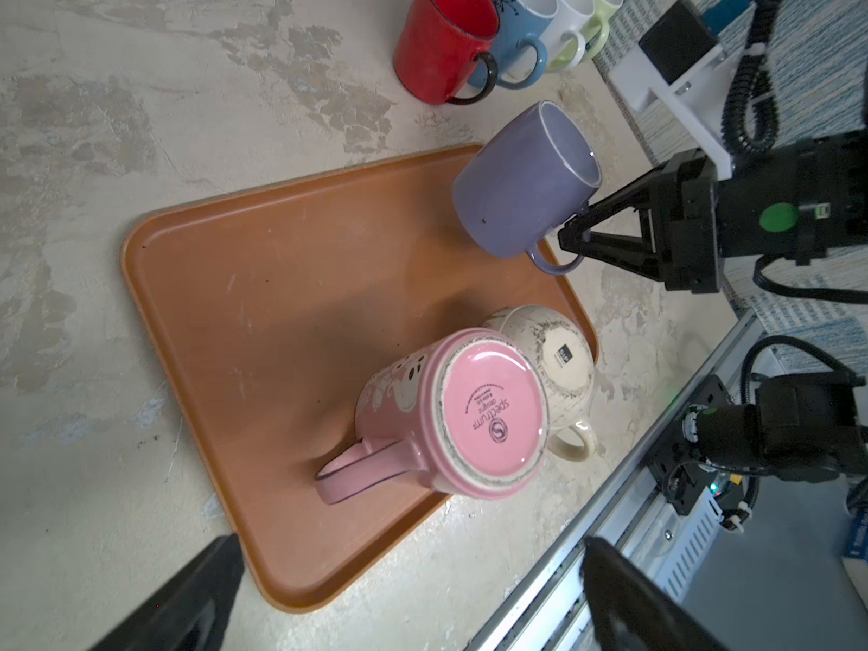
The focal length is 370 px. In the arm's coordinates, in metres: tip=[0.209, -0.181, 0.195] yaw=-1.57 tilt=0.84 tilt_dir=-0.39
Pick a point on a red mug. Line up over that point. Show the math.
Red mug: pixel (448, 34)
Going straight down, the gripper lands at: (302, 468)
Offset right in the image ≈ 0.096 m
Offset up in the image ≈ 0.359 m
Image right, in the arm's axes = (cos(yaw), sin(yaw)) = (cos(-1.57), sin(-1.57)) = (0.001, -1.000)
Image up, in the arm's axes = (-sin(yaw), cos(yaw)) = (1.000, 0.001)
Move = offset right · image right + offset up · image up = 0.096 · (0.001, -1.000) + 0.359 · (1.000, 0.001) = (0.359, -0.096) m
Goal = tip + move = (0.209, -0.181) + (0.359, -0.096) = (0.568, -0.277) m
Length of the move = √(0.359² + (-0.096)²) = 0.372 m
Lined up to begin with (within 0.02 m)? 0.372 ≥ 0.02, so no
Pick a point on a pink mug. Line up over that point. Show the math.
Pink mug: pixel (452, 412)
Going straight down, the gripper lands at: (302, 468)
Offset right in the image ≈ 0.056 m
Offset up in the image ≈ 0.031 m
Image right, in the arm's axes = (cos(yaw), sin(yaw)) = (cos(-1.57), sin(-1.57)) = (0.001, -1.000)
Image up, in the arm's axes = (-sin(yaw), cos(yaw)) = (1.000, 0.001)
Move = offset right · image right + offset up · image up = 0.056 · (0.001, -1.000) + 0.031 · (1.000, 0.001) = (0.031, -0.056) m
Goal = tip + move = (0.209, -0.181) + (0.031, -0.056) = (0.240, -0.237) m
Length of the move = √(0.031² + (-0.056)²) = 0.064 m
Lined up to begin with (within 0.02 m)? 0.064 ≥ 0.02, so no
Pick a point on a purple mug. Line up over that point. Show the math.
Purple mug: pixel (531, 179)
Going straight down, the gripper lands at: (302, 468)
Offset right in the image ≈ 0.133 m
Offset up in the image ≈ 0.189 m
Image right, in the arm's axes = (cos(yaw), sin(yaw)) = (cos(-1.57), sin(-1.57)) = (0.001, -1.000)
Image up, in the arm's axes = (-sin(yaw), cos(yaw)) = (1.000, 0.001)
Move = offset right · image right + offset up · image up = 0.133 · (0.001, -1.000) + 0.189 · (1.000, 0.001) = (0.189, -0.133) m
Goal = tip + move = (0.209, -0.181) + (0.189, -0.133) = (0.398, -0.314) m
Length of the move = √(0.189² + (-0.133)²) = 0.231 m
Lined up to begin with (within 0.02 m)? 0.231 ≥ 0.02, so no
